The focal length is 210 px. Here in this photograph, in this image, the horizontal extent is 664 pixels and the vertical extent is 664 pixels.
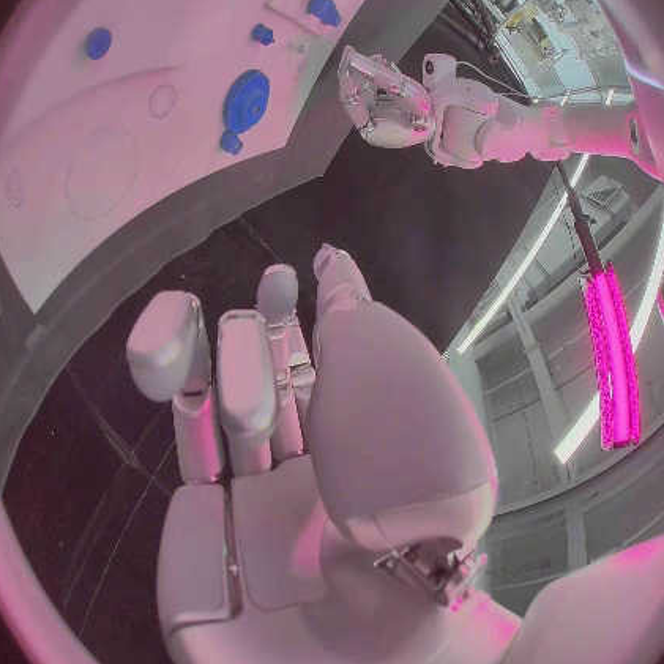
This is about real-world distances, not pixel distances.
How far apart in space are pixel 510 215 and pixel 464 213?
0.803 feet

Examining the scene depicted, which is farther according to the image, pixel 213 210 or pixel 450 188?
pixel 450 188

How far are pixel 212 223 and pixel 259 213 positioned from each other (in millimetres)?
659

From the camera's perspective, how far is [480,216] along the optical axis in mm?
753

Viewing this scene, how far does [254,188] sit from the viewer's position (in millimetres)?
346

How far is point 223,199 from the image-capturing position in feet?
0.921

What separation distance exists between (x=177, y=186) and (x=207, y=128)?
5.9 cm

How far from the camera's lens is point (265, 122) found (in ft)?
0.750

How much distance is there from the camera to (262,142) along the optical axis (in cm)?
26.0

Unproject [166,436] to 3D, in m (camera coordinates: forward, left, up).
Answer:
(0.515, 0.509, -0.258)

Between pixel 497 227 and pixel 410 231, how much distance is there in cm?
43.4

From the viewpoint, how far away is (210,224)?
292 mm

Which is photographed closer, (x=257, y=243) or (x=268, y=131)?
(x=268, y=131)

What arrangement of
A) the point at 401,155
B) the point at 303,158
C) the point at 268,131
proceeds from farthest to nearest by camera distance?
the point at 401,155
the point at 303,158
the point at 268,131

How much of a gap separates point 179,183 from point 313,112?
0.278 m

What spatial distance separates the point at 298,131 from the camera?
33.0cm

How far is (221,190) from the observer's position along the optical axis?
0.260 meters

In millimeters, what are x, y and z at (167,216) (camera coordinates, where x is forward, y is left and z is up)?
(193, 194, 106)

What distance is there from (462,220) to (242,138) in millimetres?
919

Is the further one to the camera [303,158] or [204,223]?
[303,158]

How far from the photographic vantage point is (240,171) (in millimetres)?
271

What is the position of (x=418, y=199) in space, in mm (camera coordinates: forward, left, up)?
(770, -358, 440)

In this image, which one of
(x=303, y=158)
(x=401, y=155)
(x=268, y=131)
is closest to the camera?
(x=268, y=131)
